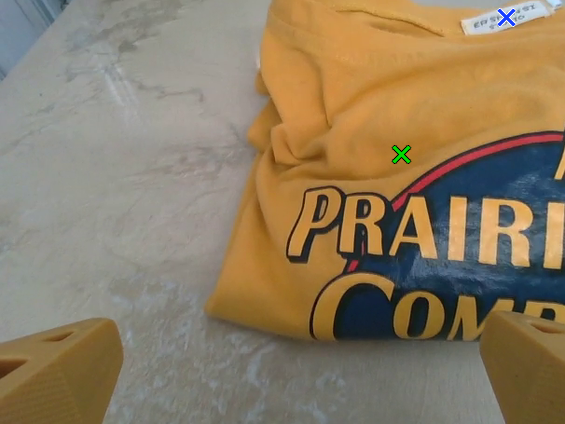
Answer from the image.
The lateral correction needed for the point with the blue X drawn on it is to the right.
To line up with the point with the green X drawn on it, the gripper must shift right.
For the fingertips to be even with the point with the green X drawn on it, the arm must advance 7.0 centimetres.
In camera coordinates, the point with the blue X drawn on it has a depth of 19.0 centimetres.
